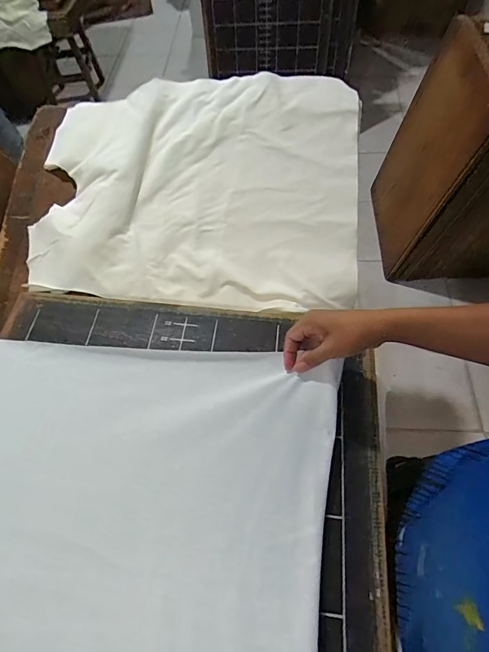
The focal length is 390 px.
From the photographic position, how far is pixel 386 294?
177.6cm

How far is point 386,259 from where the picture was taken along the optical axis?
1.952 m

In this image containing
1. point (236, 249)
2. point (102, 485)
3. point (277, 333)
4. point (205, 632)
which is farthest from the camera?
point (236, 249)

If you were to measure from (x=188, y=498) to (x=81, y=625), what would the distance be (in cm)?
17.2

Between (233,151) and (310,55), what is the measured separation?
1.651 m

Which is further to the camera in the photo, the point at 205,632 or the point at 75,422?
the point at 75,422

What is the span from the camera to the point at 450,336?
0.461m

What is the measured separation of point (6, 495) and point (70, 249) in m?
0.502

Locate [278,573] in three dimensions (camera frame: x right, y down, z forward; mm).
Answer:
(40, 285, 446)

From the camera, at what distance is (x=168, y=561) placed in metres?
0.458

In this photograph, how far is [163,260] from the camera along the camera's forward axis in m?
0.833

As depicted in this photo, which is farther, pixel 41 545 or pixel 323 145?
pixel 323 145

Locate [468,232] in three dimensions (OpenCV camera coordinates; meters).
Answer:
(0.924, -0.384, 1.602)

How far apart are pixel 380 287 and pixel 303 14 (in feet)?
4.268

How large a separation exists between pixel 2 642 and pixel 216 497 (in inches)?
11.10

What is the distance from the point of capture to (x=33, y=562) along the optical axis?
47.7 cm

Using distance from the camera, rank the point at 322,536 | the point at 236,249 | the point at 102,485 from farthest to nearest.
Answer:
1. the point at 236,249
2. the point at 102,485
3. the point at 322,536

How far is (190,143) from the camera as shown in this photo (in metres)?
0.873

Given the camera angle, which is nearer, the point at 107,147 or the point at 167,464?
the point at 167,464

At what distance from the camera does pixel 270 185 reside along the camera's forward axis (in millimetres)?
850

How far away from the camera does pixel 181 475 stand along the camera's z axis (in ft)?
1.653

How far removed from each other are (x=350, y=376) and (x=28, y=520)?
48.0cm

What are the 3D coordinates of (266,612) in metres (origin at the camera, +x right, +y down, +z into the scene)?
(0.024, 0.315, 0.426)
